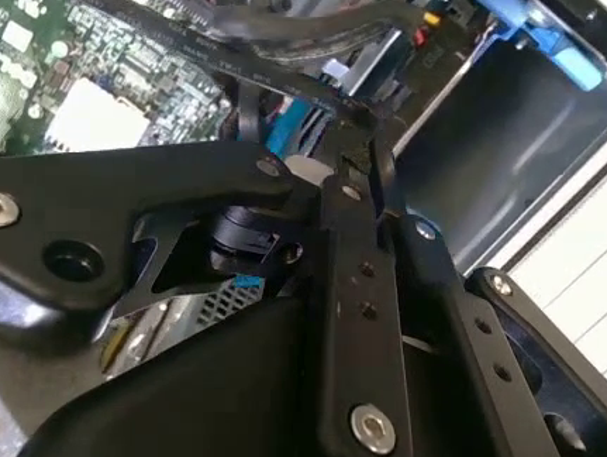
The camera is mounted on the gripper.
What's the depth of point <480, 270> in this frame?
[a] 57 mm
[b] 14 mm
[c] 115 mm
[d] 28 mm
[c]

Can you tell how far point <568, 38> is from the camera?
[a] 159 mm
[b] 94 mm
[a]

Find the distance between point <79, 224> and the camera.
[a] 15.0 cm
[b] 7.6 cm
[b]

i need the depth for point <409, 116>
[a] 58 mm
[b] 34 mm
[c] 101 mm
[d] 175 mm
[d]

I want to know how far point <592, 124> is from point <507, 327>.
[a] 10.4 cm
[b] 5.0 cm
[a]

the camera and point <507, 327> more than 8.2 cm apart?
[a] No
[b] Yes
[b]

